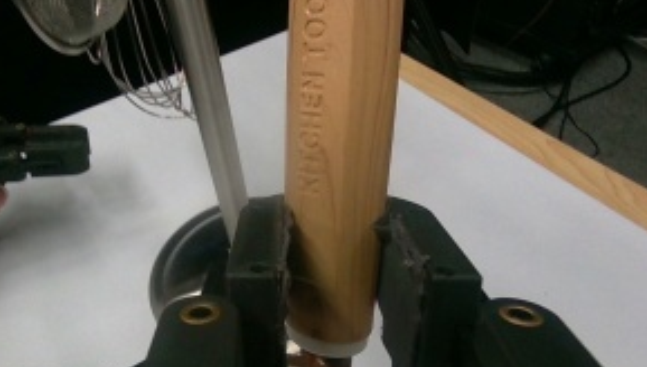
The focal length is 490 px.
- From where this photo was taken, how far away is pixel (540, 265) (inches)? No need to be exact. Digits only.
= 14
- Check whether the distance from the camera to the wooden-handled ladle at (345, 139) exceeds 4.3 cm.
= yes
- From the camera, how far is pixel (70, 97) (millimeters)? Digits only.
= 1290
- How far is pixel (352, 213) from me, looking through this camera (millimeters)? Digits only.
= 95
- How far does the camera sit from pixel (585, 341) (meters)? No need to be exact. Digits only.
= 0.31
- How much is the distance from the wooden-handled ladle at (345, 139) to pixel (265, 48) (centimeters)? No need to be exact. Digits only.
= 52
